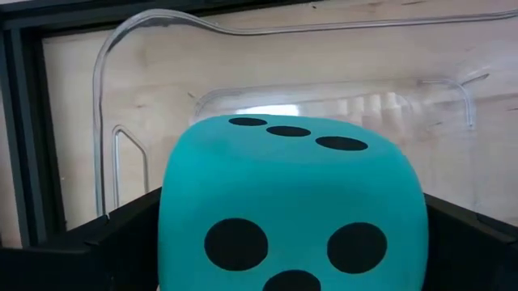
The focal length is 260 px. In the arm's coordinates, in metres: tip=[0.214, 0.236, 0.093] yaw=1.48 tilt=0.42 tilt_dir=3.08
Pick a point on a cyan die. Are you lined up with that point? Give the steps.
Cyan die: pixel (292, 211)
Spot straight below the gripper: (284, 193)
Offset right in the picture ≈ -0.002 m
Offset up in the picture ≈ 0.001 m
Picture right, in the arm's axes = (cos(yaw), sin(yaw)) = (cos(1.48), sin(1.48)) = (0.091, 0.996)
Picture up, in the arm's axes = (-sin(yaw), cos(yaw)) = (-0.996, 0.091)
Move = offset right × picture right + offset up × picture up = -0.002 × (0.091, 0.996) + 0.001 × (-0.996, 0.091) = (-0.001, -0.002) m
Goal = tip + move = (0.214, 0.236) + (-0.001, -0.002) = (0.213, 0.234) m
Length of the move = √((-0.001)² + (-0.002)²) = 0.002 m
Lined up (within 0.02 m)? 0.002 < 0.02, so yes
